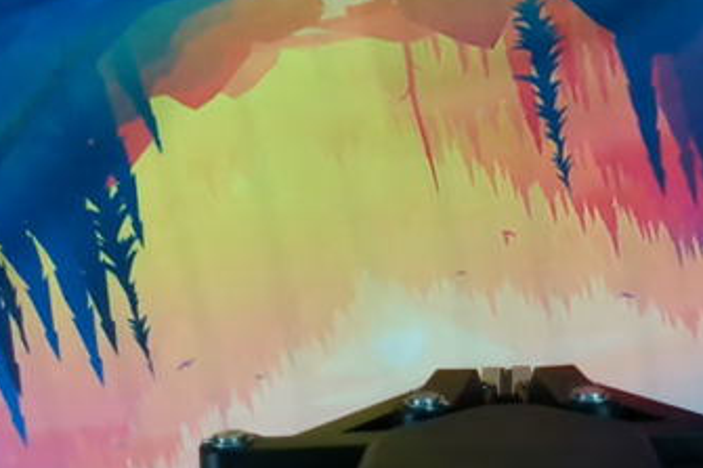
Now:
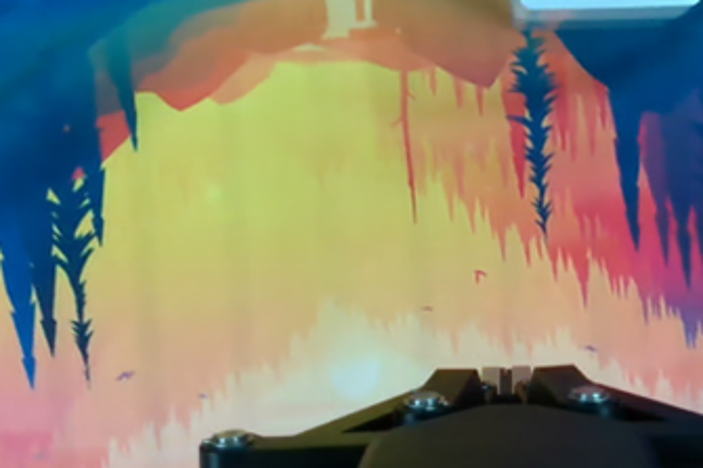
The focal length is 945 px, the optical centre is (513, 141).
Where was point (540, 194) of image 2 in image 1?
[558, 149]
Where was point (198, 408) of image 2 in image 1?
[257, 388]
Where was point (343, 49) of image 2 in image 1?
[342, 28]
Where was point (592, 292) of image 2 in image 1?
[623, 240]
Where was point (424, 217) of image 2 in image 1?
[446, 185]
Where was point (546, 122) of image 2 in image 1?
[554, 77]
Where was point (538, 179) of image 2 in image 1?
[554, 134]
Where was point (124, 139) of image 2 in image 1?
[148, 143]
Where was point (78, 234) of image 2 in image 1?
[121, 238]
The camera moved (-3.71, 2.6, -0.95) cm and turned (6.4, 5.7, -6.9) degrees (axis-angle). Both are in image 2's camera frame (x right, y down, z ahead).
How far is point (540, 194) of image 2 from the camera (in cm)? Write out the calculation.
Same point in image 1: (558, 149)
Lens distortion: small
With the camera's turn undone = (558, 149) rotated by (-6.4, -5.7, 6.9) degrees = (456, 255)
Disparity in x = 456 − 540 = -84 px
Pixels from centre = 456 − 513 = -57 px
Depth = (focal length × move right − pixels from centre × move ahead) ÷ disparity = (945 × (-3.71) − (-57) × (-0.95)) ÷ (-84) = (-3505.95 − 54.15) ÷ (-84) = -3560.1 ÷ (-84) = 42.4 cm
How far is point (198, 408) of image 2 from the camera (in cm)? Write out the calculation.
Same point in image 1: (257, 388)
Lens distortion: small
With the camera's turn undone = (257, 388) rotated by (-6.4, -5.7, 6.9) degrees = (105, 474)
Disparity in x = 105 − 198 = -93 px
Pixels from centre = 105 − 513 = -408 px
Depth = (focal length × move right − pixels from centre × move ahead) ÷ disparity = (945 × (-3.71) − (-408) × (-0.95)) ÷ (-93) = (-3505.95 − 387.6) ÷ (-93) = -3893.55 ÷ (-93) = 41.9 cm
